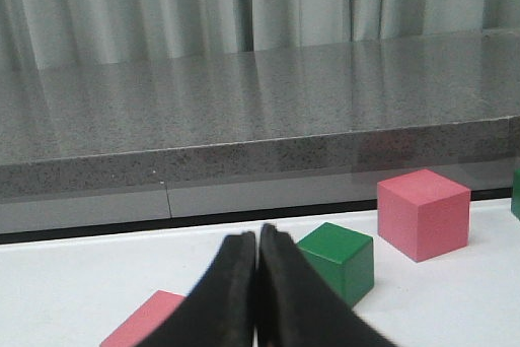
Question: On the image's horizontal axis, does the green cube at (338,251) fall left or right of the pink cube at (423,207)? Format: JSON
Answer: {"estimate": "left"}

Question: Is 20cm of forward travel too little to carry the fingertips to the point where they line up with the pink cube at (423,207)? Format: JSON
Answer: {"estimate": true}

